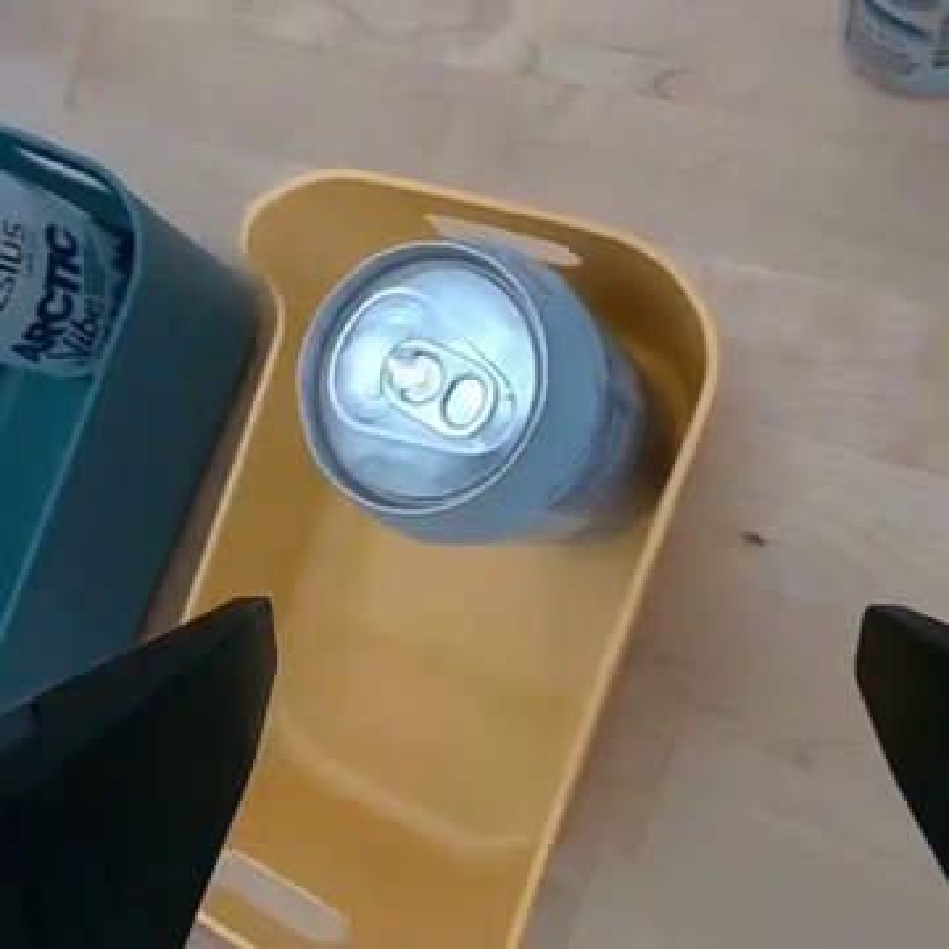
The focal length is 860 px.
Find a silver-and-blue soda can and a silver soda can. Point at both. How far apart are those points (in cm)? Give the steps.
Silver-and-blue soda can: at (926, 43), depth ≈ 22.8 cm
Silver soda can: at (470, 394), depth ≈ 16.6 cm
Gap in the image plane ≈ 15.8 cm
Depth gap = 22.8 - 16.6 = 6.2 cm
Distance = sqrt(gap in the image plane^2 + depth gap^2) = sqrt(15.8^2 + 6.2^2) = 17.0 cm
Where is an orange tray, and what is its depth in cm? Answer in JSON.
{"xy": [452, 644], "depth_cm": 29.3}
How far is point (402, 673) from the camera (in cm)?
29.8
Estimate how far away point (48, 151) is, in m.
0.270
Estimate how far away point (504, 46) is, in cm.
30.8
